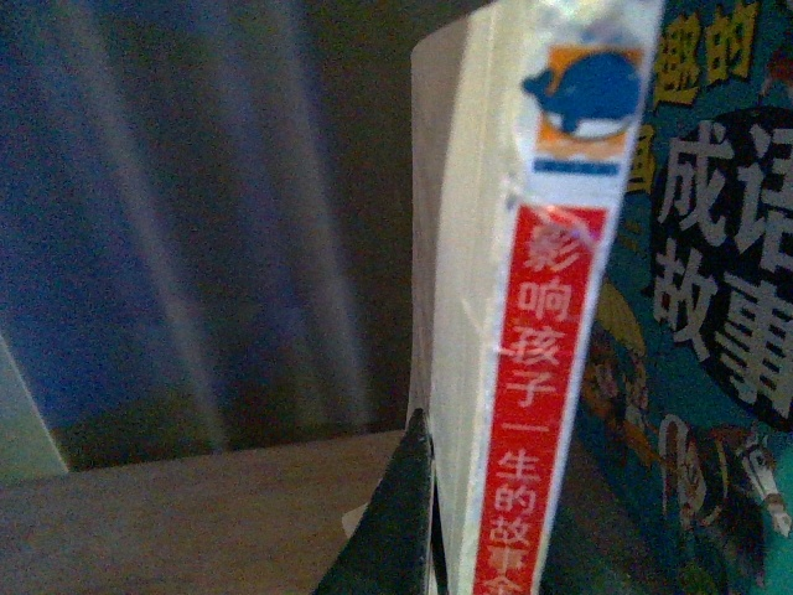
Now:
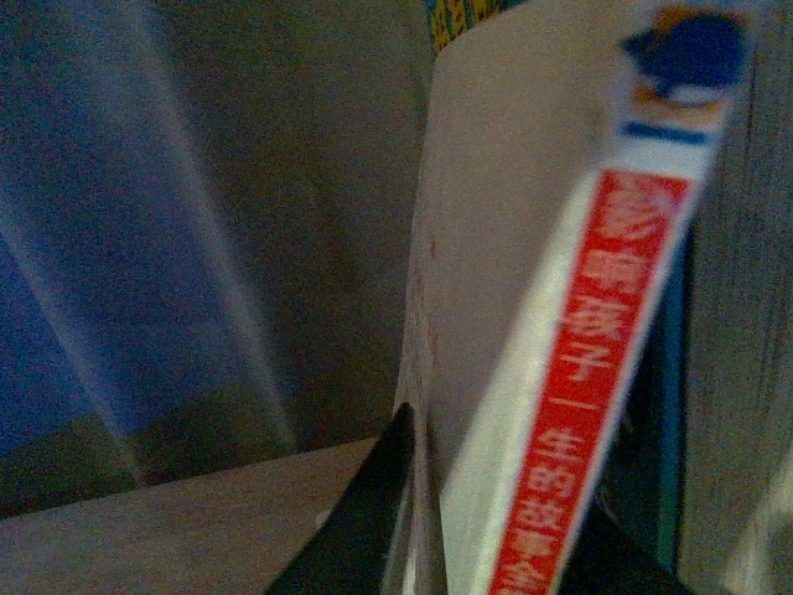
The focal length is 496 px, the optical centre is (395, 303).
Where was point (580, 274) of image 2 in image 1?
moved
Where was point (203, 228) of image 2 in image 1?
[304, 228]
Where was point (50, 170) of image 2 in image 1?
[177, 170]
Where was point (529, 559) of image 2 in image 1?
on the gripper
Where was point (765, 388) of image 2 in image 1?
out of view
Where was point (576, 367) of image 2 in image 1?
moved
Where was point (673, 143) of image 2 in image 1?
moved
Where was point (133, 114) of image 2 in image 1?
[255, 125]
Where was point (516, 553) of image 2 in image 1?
on the gripper
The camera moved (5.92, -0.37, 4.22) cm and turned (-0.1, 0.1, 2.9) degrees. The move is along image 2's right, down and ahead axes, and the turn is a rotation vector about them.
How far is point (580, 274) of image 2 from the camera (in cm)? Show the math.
Same point in image 1: it moved, so can't triangulate
Depth by eye ≈ 5.3 cm
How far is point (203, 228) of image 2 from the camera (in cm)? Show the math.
Same point in image 1: (304, 228)
Lens distortion: small
Corrected for the turn = (304, 228) rotated by (0.1, -0.1, -2.9) degrees = (299, 232)
Parallax in x = 299 − 203 = 96 px
Pixels from centre = 299 − 395 = -96 px
Depth = (focal length × move right − pixels from centre × move ahead) / parallax = (496 × 5.92 − (-96) × 4.22) / 96 = (2936.32 − (-405.12)) / 96 = 3341.44 / 96 = 34.8 cm
